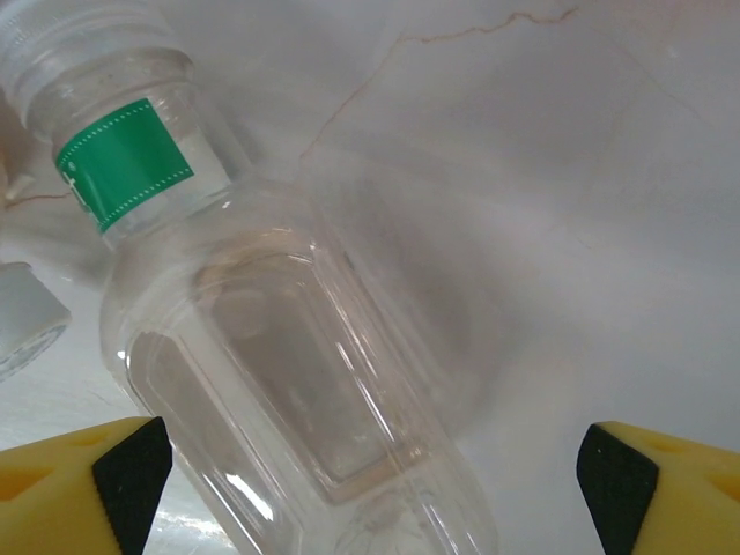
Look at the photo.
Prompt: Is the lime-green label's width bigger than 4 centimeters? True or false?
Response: False.

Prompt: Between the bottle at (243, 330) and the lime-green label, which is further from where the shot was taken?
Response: I'd go with the bottle.

